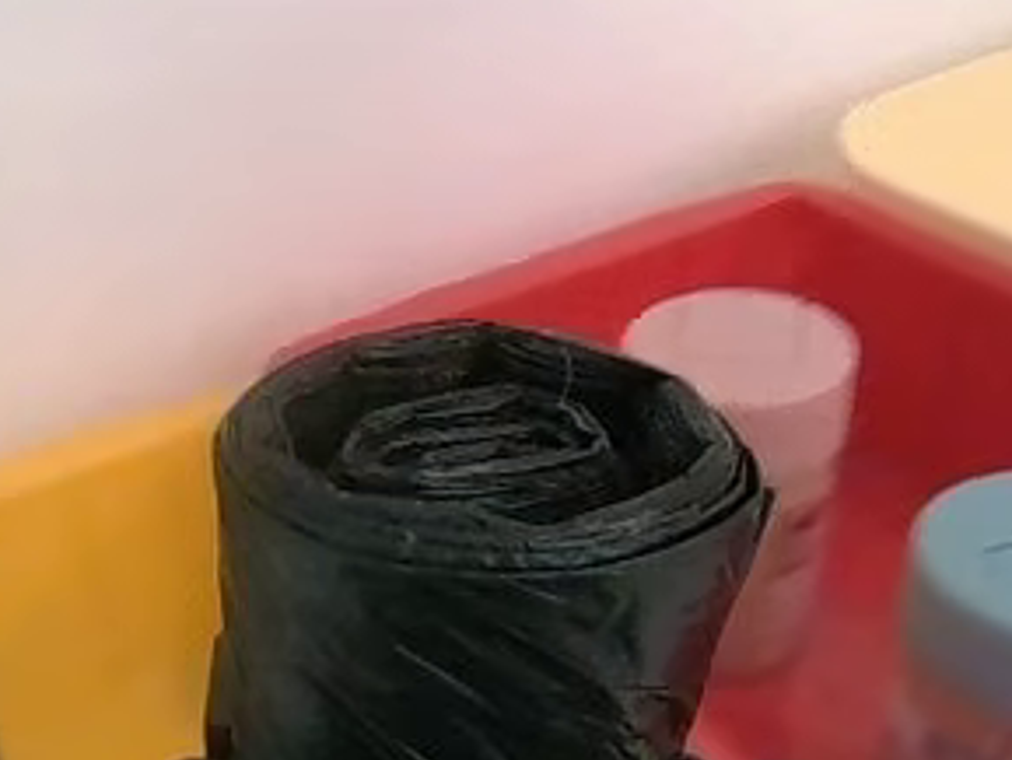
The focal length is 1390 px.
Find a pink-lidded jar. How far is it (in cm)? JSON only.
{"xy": [772, 358], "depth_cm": 29.8}
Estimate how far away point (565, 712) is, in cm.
12.4
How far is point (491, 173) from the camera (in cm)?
41.1
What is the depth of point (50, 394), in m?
0.374
